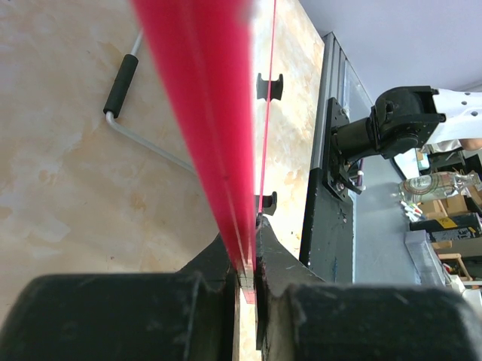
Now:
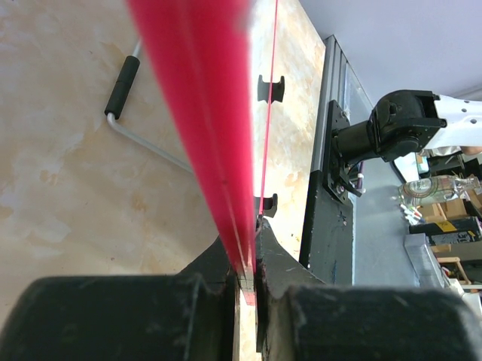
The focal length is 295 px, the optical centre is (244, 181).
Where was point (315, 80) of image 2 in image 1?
[314, 77]
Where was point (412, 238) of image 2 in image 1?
[412, 235]
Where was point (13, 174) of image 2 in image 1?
[12, 175]
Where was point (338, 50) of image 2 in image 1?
[337, 47]
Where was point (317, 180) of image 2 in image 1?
[317, 178]
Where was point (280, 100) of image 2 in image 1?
[279, 98]
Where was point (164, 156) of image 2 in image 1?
[163, 155]
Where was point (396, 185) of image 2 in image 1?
[396, 182]
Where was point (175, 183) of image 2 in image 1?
[174, 182]
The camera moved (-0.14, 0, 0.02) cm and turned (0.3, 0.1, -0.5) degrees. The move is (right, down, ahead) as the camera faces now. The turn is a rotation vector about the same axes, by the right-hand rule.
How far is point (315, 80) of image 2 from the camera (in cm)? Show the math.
Match in image 1: (314, 77)
Lens distortion: small
Corrected for the turn = (314, 77) rotated by (-0.3, -0.1, 0.5) degrees = (314, 79)
Shift in x = 314 - 315 = -1 px, too small to triangulate
Depth ≈ 50.3 cm
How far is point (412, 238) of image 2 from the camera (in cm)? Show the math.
Match in image 1: (412, 235)
Lens distortion: small
Corrected for the turn = (412, 235) rotated by (-0.3, -0.1, 0.5) degrees = (411, 238)
Shift in x = 411 - 412 = -1 px, too small to triangulate
Depth ≈ 69.4 cm
